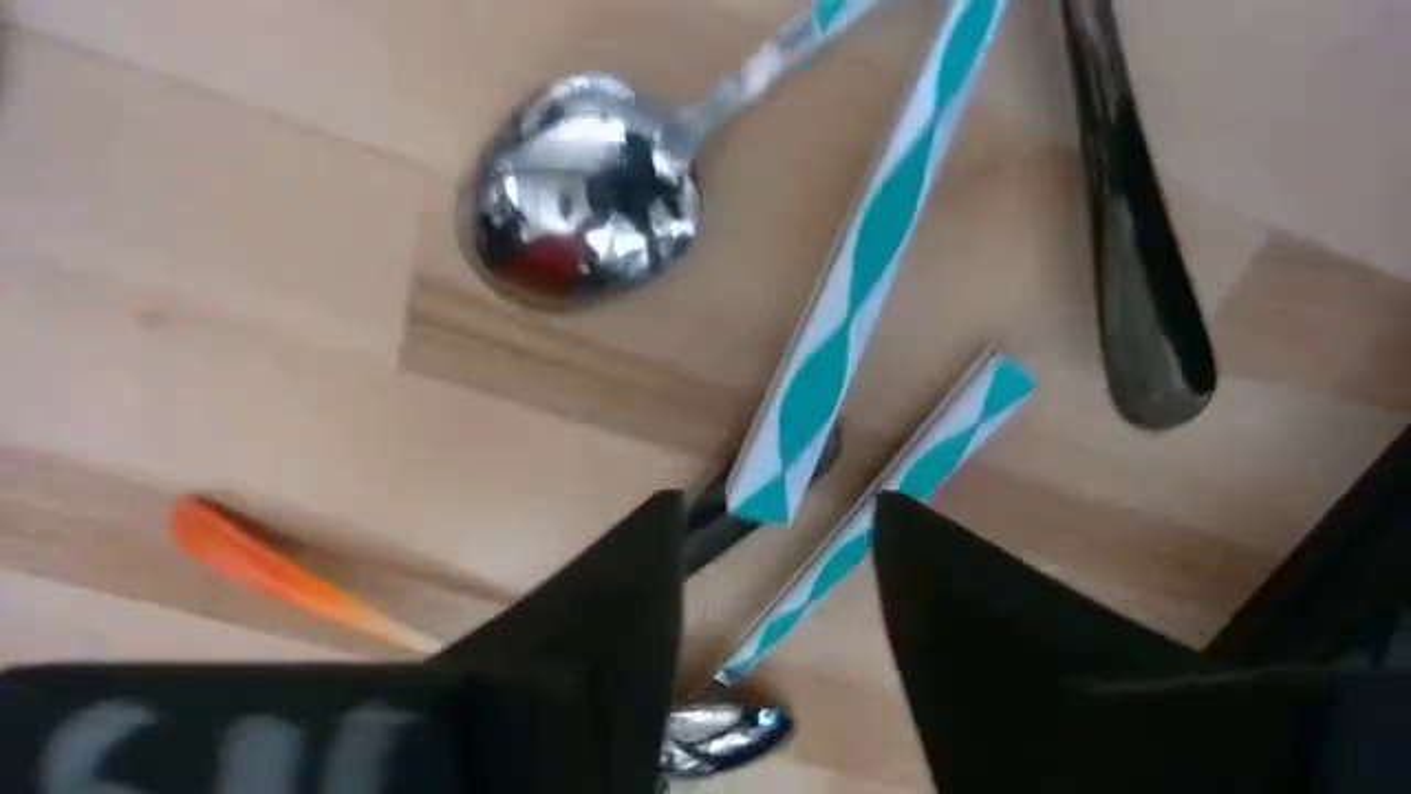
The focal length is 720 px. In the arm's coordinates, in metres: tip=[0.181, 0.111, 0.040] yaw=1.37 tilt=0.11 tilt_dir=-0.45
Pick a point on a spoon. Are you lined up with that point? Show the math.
Spoon: pixel (580, 195)
Spot straight below the gripper: (772, 406)
Offset right in the image ~ -0.036 m
Offset up in the image ~ 0.041 m
Image right, in the arm's axes = (cos(yaw), sin(yaw)) = (cos(1.37), sin(1.37)) = (0.199, 0.980)
Image up, in the arm's axes = (-sin(yaw), cos(yaw)) = (-0.980, 0.199)
Move = offset right * image right + offset up * image up = -0.036 * (0.199, 0.980) + 0.041 * (-0.980, 0.199) = (-0.047, -0.027) m
Target = tip + move = (0.181, 0.111) + (-0.047, -0.027) = (0.134, 0.084) m
Length of the move = sqrt((-0.047)**2 + (-0.027)**2) = 0.054 m
Lined up (within 0.02 m)? 0.054 >= 0.02, so no
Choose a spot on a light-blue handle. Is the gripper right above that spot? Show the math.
Light-blue handle: pixel (777, 462)
Spot straight below the gripper: (772, 406)
Offset right in the image ~ 0.002 m
Offset up in the image ~ -0.013 m
Image right, in the arm's axes = (cos(yaw), sin(yaw)) = (cos(1.37), sin(1.37)) = (0.199, 0.980)
Image up, in the arm's axes = (-sin(yaw), cos(yaw)) = (-0.980, 0.199)
Move = offset right * image right + offset up * image up = 0.002 * (0.199, 0.980) + (-0.013) * (-0.980, 0.199) = (0.013, -0.001) m
Target = tip + move = (0.181, 0.111) + (0.013, -0.001) = (0.194, 0.110) m
Length of the move = sqrt(0.013**2 + (-0.001)**2) = 0.013 m
Lined up (within 0.02 m)? 0.013 < 0.02, so yes
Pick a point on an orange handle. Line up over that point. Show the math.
Orange handle: pixel (217, 541)
Spot straight below the gripper: (772, 406)
Offset right in the image ~ -0.126 m
Offset up in the image ~ -0.037 m
Image right, in the arm's axes = (cos(yaw), sin(yaw)) = (cos(1.37), sin(1.37)) = (0.199, 0.980)
Image up, in the arm's axes = (-sin(yaw), cos(yaw)) = (-0.980, 0.199)
Move = offset right * image right + offset up * image up = -0.126 * (0.199, 0.980) + (-0.037) * (-0.980, 0.199) = (0.011, -0.131) m
Target = tip + move = (0.181, 0.111) + (0.011, -0.131) = (0.192, -0.020) m
Length of the move = sqrt(0.011**2 + (-0.131)**2) = 0.131 m
Lined up before the move (within 0.02 m)? 0.131 >= 0.02, so no
